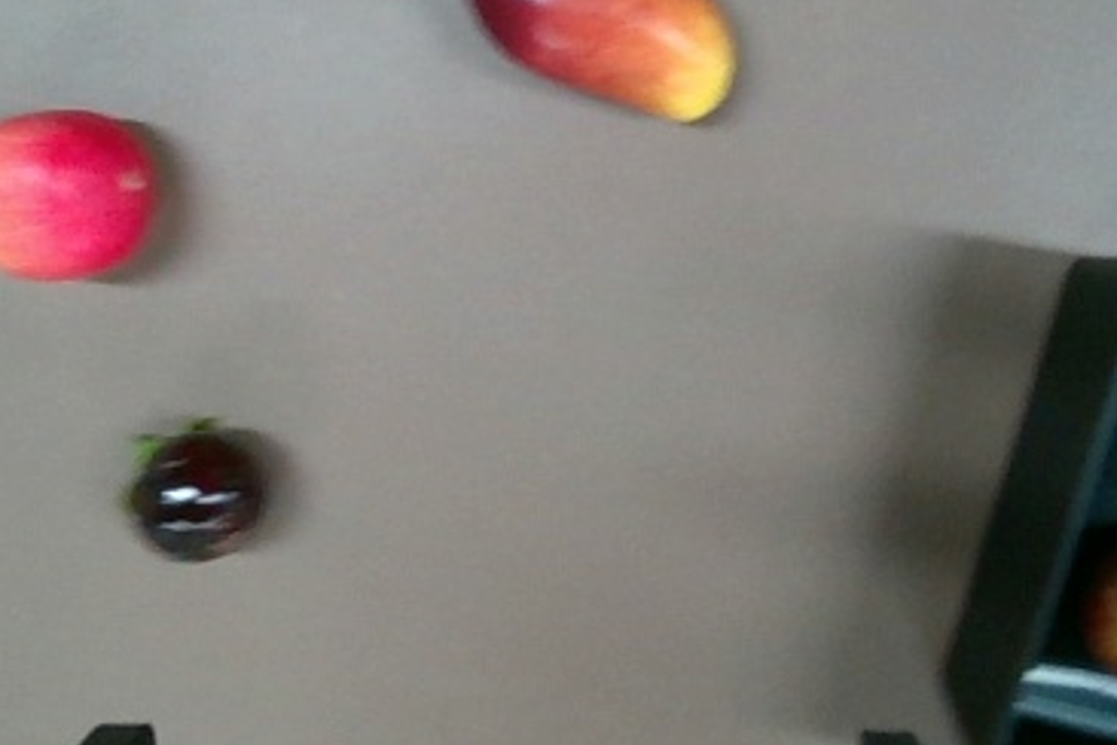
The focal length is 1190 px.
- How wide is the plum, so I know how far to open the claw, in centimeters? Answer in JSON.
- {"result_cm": 5.7}
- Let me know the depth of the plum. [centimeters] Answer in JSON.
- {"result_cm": 52.0}
